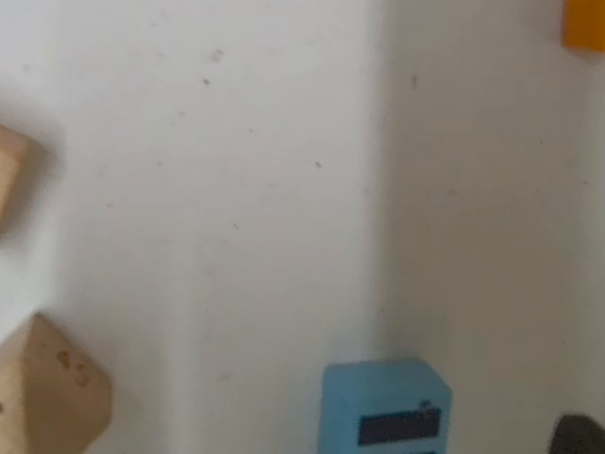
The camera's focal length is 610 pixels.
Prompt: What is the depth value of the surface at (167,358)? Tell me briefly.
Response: The range from the camera to the surface at (167,358) is 14.9 cm.

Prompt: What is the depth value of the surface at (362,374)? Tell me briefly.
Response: The range from the camera to the surface at (362,374) is 16.2 cm.

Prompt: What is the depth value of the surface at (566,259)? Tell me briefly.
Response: The range from the camera to the surface at (566,259) is 18.1 cm.

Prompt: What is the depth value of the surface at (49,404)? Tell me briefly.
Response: The range from the camera to the surface at (49,404) is 12.7 cm.

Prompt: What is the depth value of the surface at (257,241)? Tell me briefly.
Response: The range from the camera to the surface at (257,241) is 14.6 cm.

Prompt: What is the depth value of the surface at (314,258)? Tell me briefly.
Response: The range from the camera to the surface at (314,258) is 15.3 cm.

